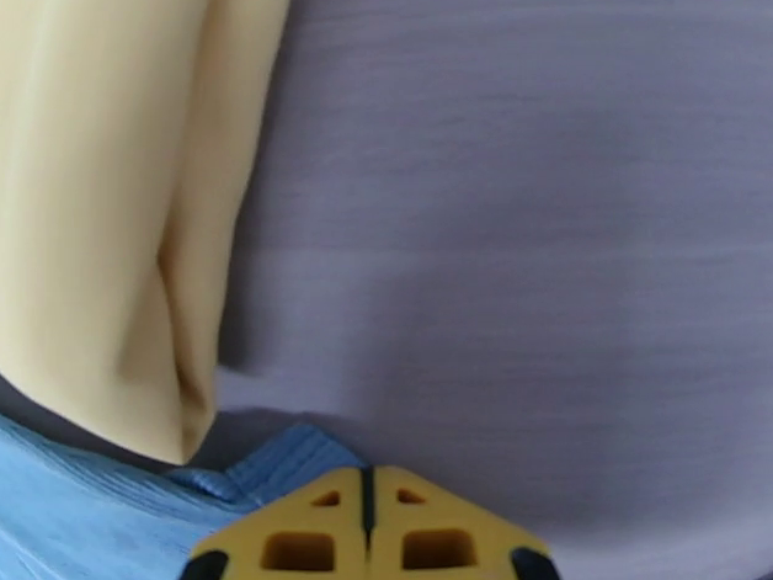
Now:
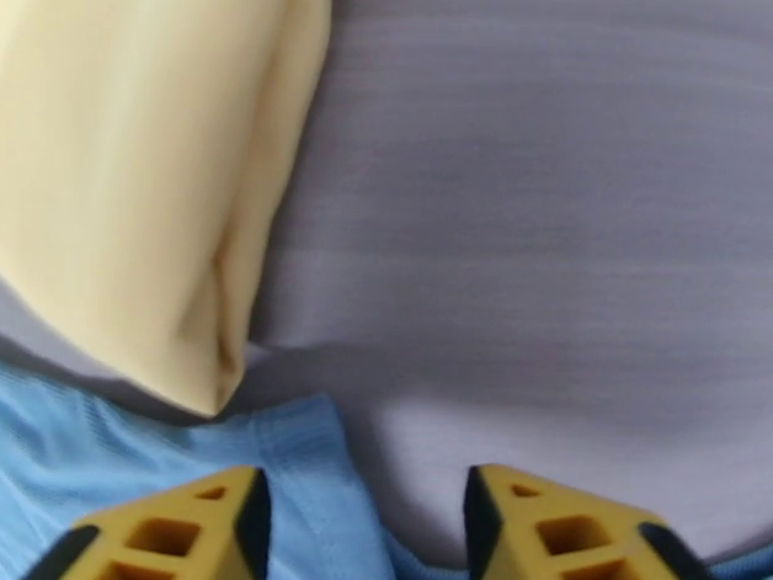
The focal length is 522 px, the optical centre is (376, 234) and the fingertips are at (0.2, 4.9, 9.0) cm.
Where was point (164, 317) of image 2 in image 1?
[97, 354]
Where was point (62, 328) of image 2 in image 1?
[0, 368]
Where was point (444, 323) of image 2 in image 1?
[467, 334]
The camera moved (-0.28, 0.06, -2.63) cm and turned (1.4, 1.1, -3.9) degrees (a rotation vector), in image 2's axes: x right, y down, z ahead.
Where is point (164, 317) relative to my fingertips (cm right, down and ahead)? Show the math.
Match in image 1: (97, 354)
Lens distortion: too large to triangulate
Depth by eye ≈ 9.2 cm
Right of the camera ≈ -4.1 cm
Down from the camera ≈ 1.6 cm
From the fingertips = (right, down, depth) − fingertips = (-4.1, 1.6, 9.2) − (0.2, 4.9, 9.0) = (-4.3, -3.3, 0.2) cm
Would closing now pinch that exact spot? no
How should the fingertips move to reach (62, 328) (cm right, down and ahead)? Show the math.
Match in image 1: (0, 368)
Lens distortion: too large to triangulate
Depth by eye ≈ 9.9 cm
Right of the camera ≈ -7.1 cm
Down from the camera ≈ 2.1 cm
From the fingertips = (right, down, depth) − fingertips = (-7.1, 2.1, 9.9) − (0.2, 4.9, 9.0) = (-7.3, -2.8, 0.9) cm
Would closing now pinch that exact spot? no
